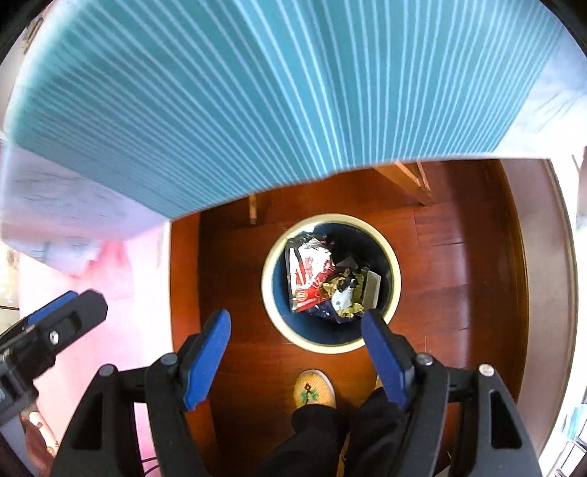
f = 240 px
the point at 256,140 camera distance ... 0.093 m
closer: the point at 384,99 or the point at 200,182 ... the point at 384,99
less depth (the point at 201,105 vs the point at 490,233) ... the point at 201,105
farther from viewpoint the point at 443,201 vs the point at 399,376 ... the point at 443,201
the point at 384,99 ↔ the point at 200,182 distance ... 0.100 m
